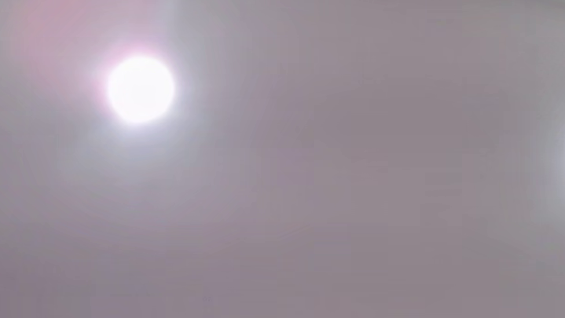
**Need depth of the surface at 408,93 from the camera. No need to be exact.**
1.22 meters

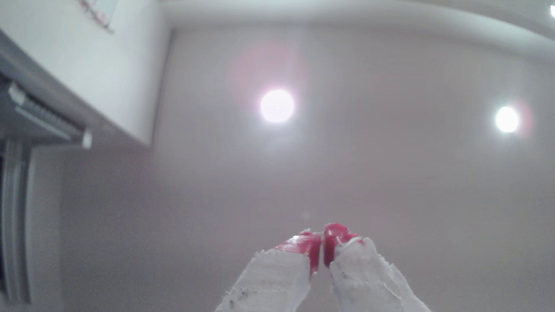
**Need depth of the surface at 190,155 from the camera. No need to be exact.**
1.07 meters

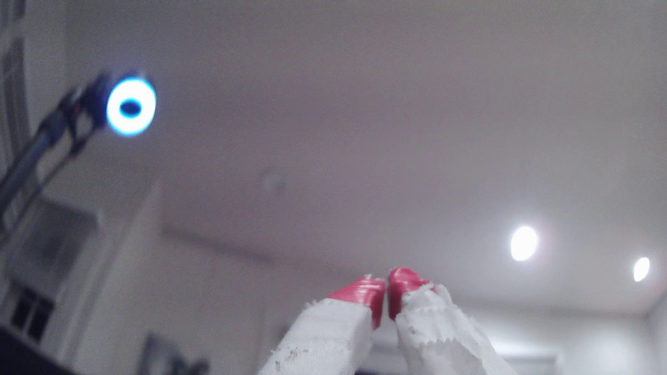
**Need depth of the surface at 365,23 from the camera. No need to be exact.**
1.07 meters

